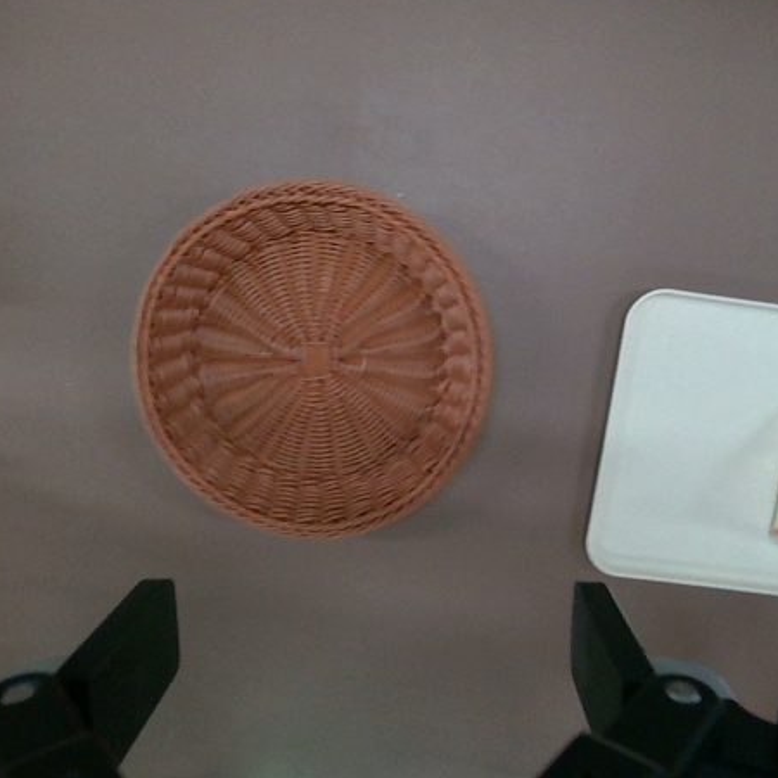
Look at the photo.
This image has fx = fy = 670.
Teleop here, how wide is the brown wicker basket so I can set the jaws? 288 mm
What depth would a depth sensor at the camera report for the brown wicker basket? 585 mm
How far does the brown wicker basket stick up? 57 mm
